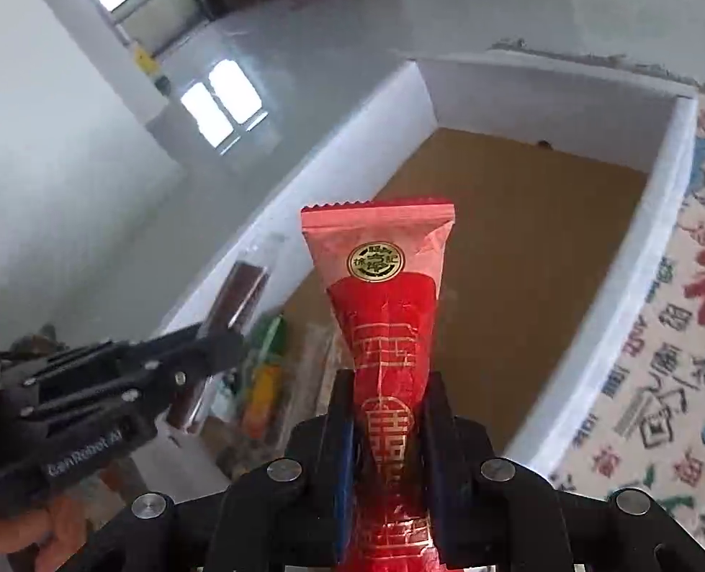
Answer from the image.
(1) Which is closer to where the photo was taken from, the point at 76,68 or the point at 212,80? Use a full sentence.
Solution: Of the point at 212,80 and the point at 76,68, the one nearer the lens is the point at 76,68.
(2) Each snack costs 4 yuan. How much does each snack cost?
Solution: 4 yuan
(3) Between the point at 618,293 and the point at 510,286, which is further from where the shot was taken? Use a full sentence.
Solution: Of the point at 510,286 and the point at 618,293, the more remote from the camera is the point at 510,286.
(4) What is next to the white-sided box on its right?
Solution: A patterned cloth with colourful characters
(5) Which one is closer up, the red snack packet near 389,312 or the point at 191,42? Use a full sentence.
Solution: Depth-wise, of the red snack packet near 389,312 and the point at 191,42, the nearer is the red snack packet near 389,312.
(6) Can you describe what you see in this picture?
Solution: A black gripper holds a shiny red wrapped packet above a white-sided box with a brown bottom, while another black gripper on the left holds a dark stick-shaped item in clear wrapping.
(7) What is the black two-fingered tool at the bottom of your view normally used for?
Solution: Gripping and picking up objects
